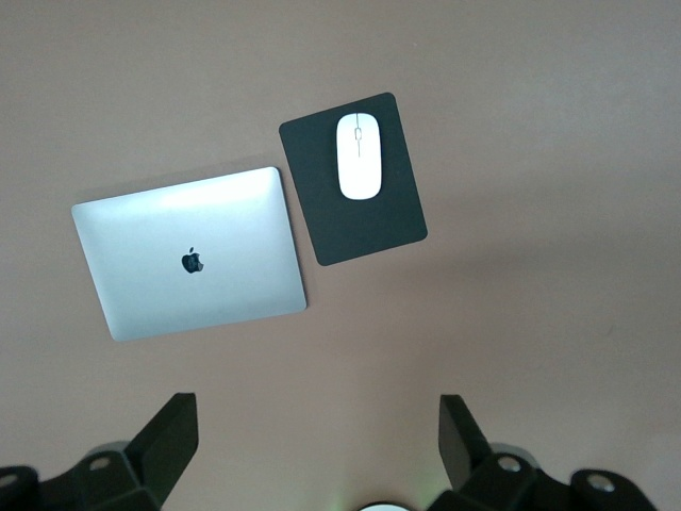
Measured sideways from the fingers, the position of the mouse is 2.8 centimeters right.
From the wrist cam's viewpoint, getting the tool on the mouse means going up.
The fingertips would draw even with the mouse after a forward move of 39.6 centimeters.
